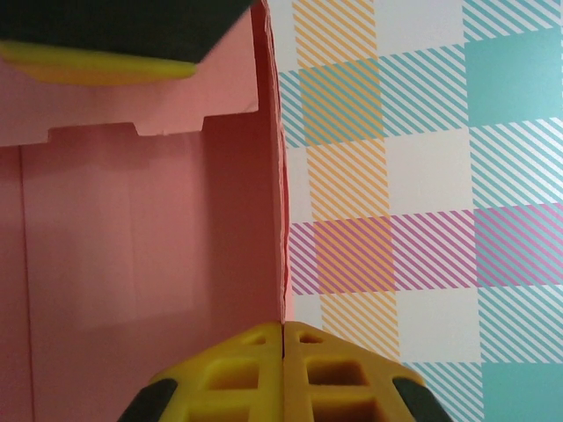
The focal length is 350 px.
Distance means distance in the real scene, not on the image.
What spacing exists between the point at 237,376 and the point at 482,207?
37.5cm

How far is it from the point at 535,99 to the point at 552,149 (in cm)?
5.3

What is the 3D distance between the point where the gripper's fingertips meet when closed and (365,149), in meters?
0.322

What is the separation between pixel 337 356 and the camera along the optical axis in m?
0.072

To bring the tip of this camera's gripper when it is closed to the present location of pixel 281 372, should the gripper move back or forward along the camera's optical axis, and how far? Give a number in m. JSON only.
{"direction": "back", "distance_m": 0.027}

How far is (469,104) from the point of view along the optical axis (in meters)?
0.359

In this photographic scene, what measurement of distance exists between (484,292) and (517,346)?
0.070 meters

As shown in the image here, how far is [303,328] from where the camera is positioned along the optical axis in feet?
0.280

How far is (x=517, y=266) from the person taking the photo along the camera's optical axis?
14.46 inches

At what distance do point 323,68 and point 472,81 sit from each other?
6.14 inches

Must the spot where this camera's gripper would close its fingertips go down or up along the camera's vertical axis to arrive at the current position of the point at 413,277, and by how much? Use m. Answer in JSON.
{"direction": "down", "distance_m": 0.038}

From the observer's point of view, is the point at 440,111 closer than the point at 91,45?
No

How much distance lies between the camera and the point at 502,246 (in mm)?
368

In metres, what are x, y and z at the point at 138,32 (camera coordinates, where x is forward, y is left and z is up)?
(0.060, 0.024, 0.031)

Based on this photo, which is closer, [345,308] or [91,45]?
[91,45]

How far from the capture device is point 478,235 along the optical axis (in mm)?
371

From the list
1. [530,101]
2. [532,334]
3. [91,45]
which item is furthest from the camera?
[532,334]

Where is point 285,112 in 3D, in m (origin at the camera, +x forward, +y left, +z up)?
(0.391, -0.009, 0.113)

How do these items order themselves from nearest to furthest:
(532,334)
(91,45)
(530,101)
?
(91,45), (530,101), (532,334)

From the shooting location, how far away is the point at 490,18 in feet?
1.136

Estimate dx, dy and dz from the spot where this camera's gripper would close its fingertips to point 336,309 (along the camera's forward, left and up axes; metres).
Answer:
(0.315, -0.068, -0.081)

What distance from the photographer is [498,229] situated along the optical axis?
36.7 centimetres

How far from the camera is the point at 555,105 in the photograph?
0.345 meters

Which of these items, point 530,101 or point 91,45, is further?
point 530,101

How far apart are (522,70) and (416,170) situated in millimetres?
141

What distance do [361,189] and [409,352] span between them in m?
0.198

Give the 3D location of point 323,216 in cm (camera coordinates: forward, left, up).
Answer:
(39.8, -5.3, -0.5)
